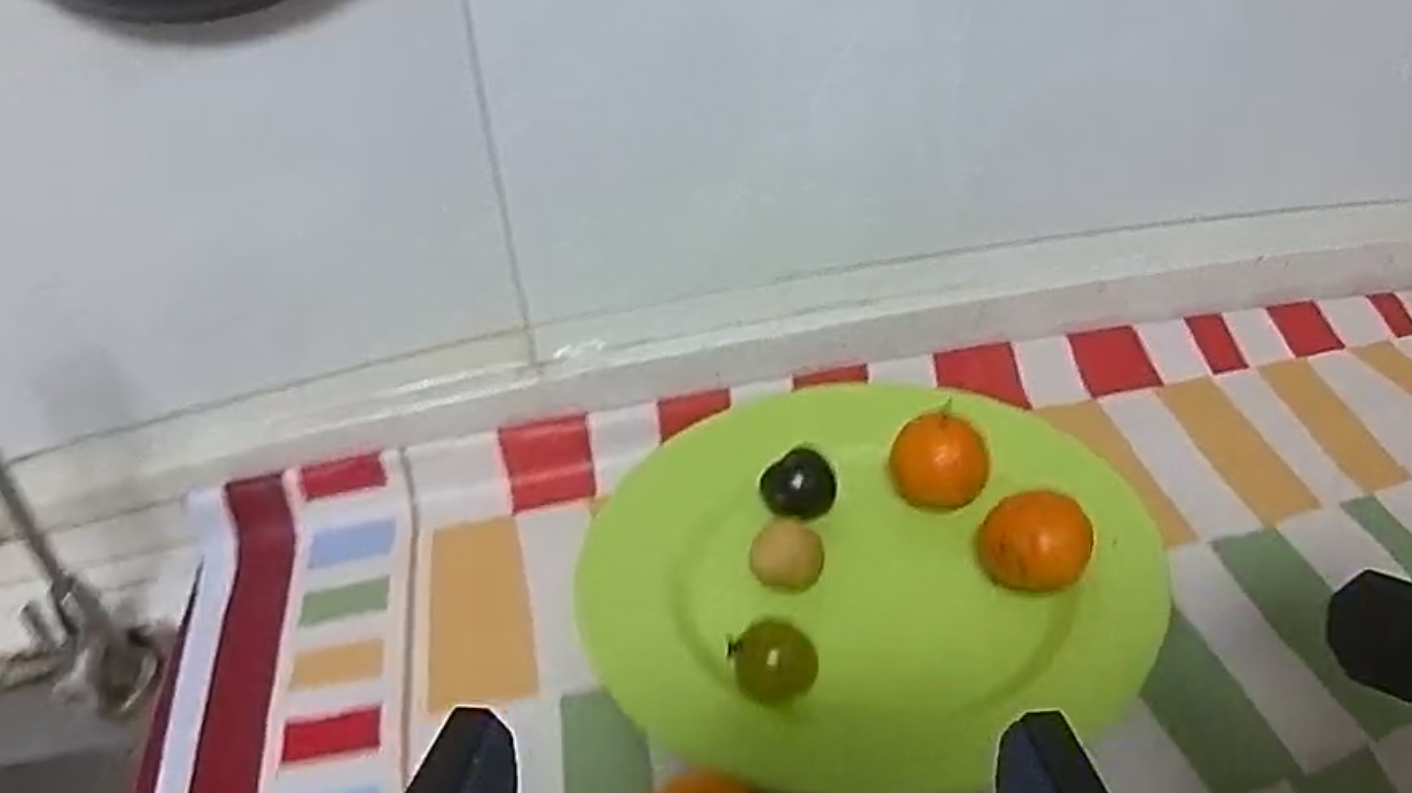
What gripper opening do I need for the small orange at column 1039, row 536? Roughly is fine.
I'd estimate 4 centimetres.
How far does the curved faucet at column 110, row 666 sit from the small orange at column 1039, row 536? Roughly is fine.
About 39 centimetres, straight-line.
